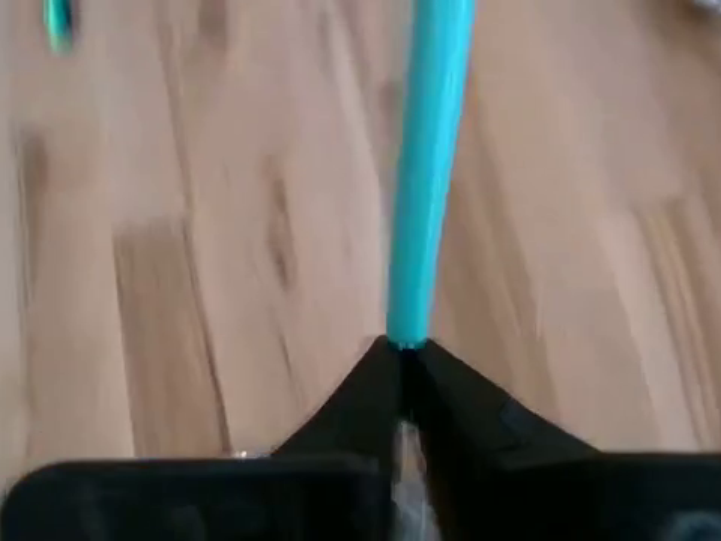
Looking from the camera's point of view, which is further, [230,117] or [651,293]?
[230,117]

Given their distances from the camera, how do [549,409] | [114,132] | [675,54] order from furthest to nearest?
[114,132] > [675,54] > [549,409]

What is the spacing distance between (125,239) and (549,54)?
0.221 m

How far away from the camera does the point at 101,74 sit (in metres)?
0.255

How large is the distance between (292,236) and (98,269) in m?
0.096

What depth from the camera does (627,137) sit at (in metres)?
0.217

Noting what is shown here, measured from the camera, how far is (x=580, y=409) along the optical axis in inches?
7.75

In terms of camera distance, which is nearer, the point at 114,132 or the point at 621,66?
the point at 621,66

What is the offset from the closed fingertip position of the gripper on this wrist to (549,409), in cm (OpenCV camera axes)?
(6.6, 3.9, 8.9)

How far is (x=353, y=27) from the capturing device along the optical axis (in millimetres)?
244

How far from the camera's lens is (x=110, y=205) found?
240 mm

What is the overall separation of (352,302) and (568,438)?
157 millimetres

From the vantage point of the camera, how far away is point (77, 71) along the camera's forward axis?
10.14 inches

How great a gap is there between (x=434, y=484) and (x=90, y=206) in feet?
0.742

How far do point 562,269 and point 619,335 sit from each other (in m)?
0.035

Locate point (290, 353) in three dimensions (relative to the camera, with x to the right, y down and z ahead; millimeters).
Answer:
(-31, 37, 215)

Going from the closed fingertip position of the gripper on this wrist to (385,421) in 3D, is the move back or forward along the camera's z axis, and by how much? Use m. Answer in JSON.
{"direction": "back", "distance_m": 0.042}

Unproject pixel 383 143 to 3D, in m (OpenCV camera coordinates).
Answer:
(0.011, -0.060, 0.229)

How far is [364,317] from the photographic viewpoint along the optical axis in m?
0.214

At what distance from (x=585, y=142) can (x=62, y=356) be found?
0.260m

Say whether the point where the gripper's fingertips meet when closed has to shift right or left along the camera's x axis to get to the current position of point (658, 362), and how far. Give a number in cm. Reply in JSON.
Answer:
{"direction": "right", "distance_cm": 11.0}

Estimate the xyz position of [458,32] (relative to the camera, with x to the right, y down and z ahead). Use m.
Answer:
(0.018, -0.045, 0.091)

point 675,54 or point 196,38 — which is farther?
point 196,38

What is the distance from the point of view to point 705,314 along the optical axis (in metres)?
0.198

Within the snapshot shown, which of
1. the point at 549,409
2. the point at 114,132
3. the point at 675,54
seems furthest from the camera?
the point at 114,132

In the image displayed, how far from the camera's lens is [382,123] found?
23.1cm

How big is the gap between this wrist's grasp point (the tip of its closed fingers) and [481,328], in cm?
10.7
